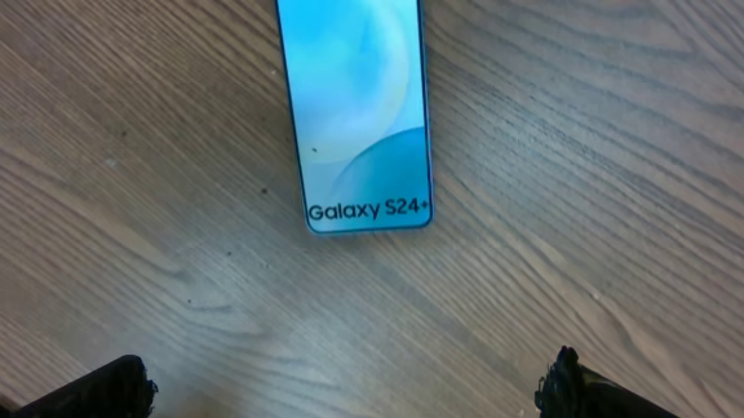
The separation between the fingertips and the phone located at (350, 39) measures 18 centimeters.
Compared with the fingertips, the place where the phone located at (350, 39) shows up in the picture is higher.
